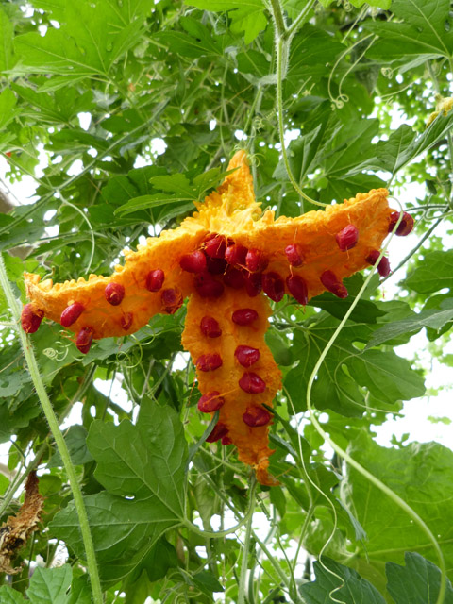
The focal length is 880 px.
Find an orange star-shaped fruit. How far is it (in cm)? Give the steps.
Position in the image: (226, 293)
Endpoints: (25, 329), (410, 225)
Apparent size = sqrt((410 - 25)**2 + (329 - 225)**2) = 399 px
Actual size ~ 17.5 cm
Distance = focal length * actual size / apparent size = 880 * 17.5 / 399 = 38.6 cm
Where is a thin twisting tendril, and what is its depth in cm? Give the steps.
Position in the image: (311, 508)
Endpoints: (285, 389), (342, 602)
Apparent size = sqrt((342 - 285)**2 + (602 - 389)**2) = 220 px
Actual size ~ 10.4 cm
Distance = focal length * actual size / apparent size = 880 * 10.4 / 220 = 41.6 cm
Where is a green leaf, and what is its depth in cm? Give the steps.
Position in the image: (130, 489)
Endpoints: (102, 578), (160, 408)
Apparent size = sqrt((160 - 102)**2 + (578 - 408)**2) = 180 px
Actual size ~ 8.3 cm
Distance = focal length * actual size / apparent size = 880 * 8.3 / 180 = 40.6 cm
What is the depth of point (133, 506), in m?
0.41
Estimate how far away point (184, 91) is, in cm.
56.8
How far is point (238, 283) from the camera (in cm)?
39.9
